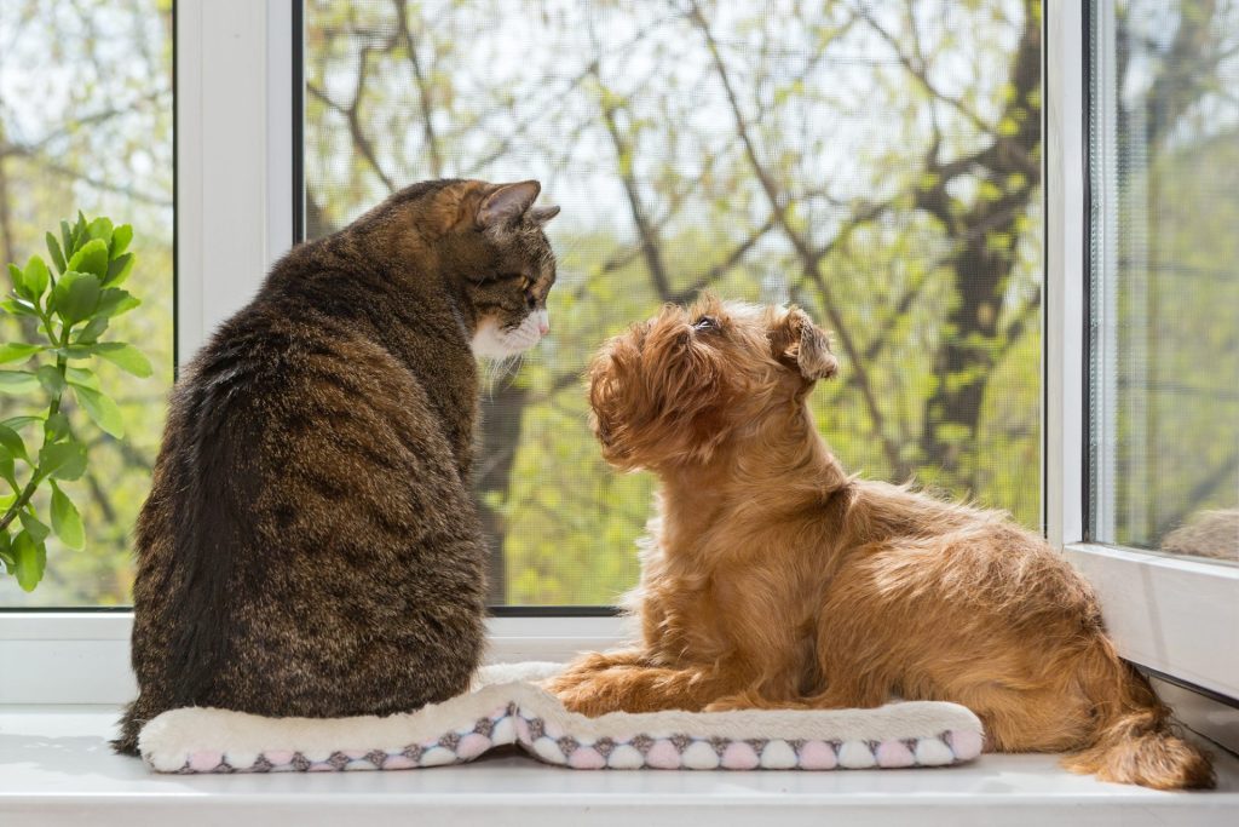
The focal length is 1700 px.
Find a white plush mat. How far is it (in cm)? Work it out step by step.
Location: (560, 738)
Edge pixels: (139, 744), (981, 738)
Size in the image = sqrt((981 - 139)^2 + (744 - 738)^2) = 842 px
Actual size ≈ 54.5 cm
Distance = focal length * actual size / size in the image = 1700 * 54.5 / 842 = 110.0 cm
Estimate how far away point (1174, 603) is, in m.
1.123
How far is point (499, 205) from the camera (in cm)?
126.0
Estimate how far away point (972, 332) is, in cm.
151.5
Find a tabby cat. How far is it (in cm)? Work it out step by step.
Location: (336, 467)
Edge pixels: (133, 751), (470, 185)
Size in the image = sqrt((470 - 133)^2 + (751 - 185)^2) = 659 px
Actual size ≈ 43.0 cm
Distance = focal length * actual size / size in the image = 1700 * 43.0 / 659 = 110.9 cm
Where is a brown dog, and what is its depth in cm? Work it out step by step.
Location: (836, 566)
Edge pixels: (594, 412), (1208, 784)
Size in the image = sqrt((1208 - 594)^2 + (784 - 412)^2) = 718 px
Actual size ≈ 50.2 cm
Distance = focal length * actual size / size in the image = 1700 * 50.2 / 718 = 118.9 cm
